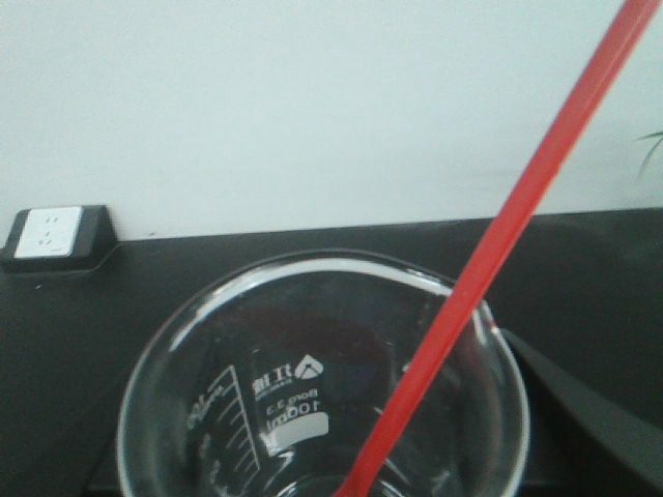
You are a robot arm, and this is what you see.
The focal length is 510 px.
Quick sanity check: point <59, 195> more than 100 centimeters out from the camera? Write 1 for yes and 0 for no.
0
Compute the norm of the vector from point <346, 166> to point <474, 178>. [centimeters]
The vector from point <346, 166> to point <474, 178> has a length of 20.2 centimeters.
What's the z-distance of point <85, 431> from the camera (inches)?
In camera coordinates, point <85, 431> has a depth of 3.4 inches.
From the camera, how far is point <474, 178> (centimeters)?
From where the picture was taken, point <474, 178> is about 80.2 centimeters away.
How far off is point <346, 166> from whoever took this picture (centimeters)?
The z-distance from the camera to point <346, 166> is 79.4 centimeters.
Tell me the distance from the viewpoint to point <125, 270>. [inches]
Along the camera's viewing axis, point <125, 270> is 31.1 inches out.
